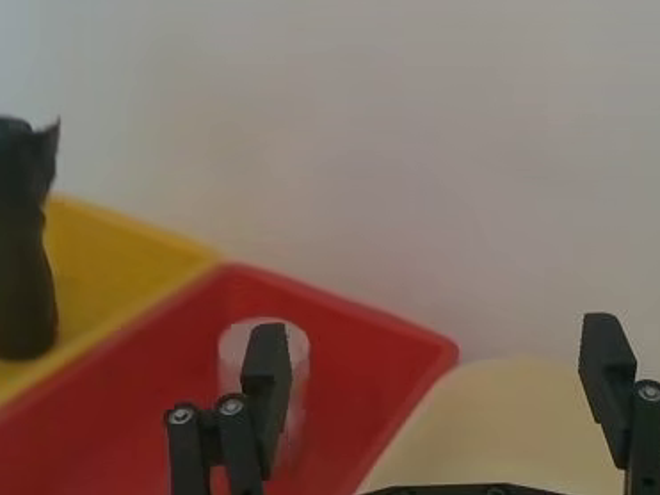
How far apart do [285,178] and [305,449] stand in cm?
18.8

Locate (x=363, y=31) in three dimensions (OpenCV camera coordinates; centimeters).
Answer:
(2.1, -13.5, 42.7)

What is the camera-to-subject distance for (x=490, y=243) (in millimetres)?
439

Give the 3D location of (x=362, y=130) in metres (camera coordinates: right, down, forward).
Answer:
(0.021, -0.077, 0.455)

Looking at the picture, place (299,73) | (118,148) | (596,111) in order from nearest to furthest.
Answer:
(596,111), (299,73), (118,148)

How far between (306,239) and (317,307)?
0.276ft

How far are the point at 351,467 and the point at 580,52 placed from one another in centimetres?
26.2

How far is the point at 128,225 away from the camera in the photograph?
0.497m

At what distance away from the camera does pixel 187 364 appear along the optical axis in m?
0.440

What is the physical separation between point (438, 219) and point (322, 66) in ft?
0.410

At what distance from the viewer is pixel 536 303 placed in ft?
1.443

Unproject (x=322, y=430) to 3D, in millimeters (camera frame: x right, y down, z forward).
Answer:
(-3, 105, 418)

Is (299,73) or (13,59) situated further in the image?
(13,59)

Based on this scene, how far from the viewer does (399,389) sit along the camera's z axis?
415 millimetres

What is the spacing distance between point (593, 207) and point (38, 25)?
45.9cm

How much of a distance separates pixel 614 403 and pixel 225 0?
15.87 inches

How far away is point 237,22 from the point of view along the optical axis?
1.549ft

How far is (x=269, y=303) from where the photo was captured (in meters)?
0.451

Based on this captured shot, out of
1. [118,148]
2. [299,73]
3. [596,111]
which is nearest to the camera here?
[596,111]

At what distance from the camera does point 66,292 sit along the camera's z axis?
521mm

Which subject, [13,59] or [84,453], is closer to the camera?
[84,453]

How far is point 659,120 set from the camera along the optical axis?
0.363 metres

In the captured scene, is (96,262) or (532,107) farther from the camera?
(96,262)
